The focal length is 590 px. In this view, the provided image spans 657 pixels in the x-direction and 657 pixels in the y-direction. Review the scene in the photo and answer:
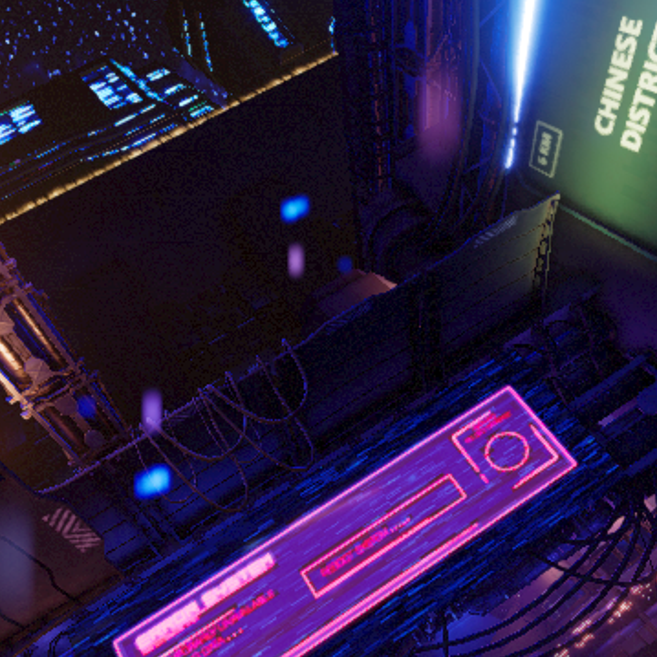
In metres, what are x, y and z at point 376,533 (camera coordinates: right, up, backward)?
(1.07, -5.22, -15.33)

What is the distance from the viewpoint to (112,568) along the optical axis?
8.90 m

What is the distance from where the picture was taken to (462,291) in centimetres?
1610

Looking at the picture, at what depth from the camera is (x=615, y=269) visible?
18467 mm

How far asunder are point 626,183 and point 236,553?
43.8 ft

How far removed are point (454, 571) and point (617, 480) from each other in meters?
4.92

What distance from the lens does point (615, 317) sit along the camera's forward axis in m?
19.5

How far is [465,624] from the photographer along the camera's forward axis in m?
43.6

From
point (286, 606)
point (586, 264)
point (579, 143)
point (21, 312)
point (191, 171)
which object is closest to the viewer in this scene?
point (286, 606)

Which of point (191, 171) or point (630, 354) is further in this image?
point (191, 171)

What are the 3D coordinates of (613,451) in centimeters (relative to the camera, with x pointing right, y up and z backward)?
(759, -336, -1759)

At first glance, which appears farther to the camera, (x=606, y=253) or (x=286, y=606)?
(x=606, y=253)

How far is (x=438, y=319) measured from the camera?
1569 cm

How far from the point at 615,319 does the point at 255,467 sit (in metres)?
12.0

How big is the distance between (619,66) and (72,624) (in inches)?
721

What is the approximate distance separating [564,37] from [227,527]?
14557 millimetres

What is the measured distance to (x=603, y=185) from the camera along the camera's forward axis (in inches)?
645

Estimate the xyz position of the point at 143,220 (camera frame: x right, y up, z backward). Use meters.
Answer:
(-24.46, 14.11, -73.44)

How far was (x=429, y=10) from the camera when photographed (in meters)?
39.7

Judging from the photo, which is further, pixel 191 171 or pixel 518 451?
pixel 191 171

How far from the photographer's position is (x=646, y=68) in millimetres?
13804

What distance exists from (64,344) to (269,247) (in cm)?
6068

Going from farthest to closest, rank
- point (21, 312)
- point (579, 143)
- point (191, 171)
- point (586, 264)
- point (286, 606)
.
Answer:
point (191, 171)
point (586, 264)
point (21, 312)
point (579, 143)
point (286, 606)
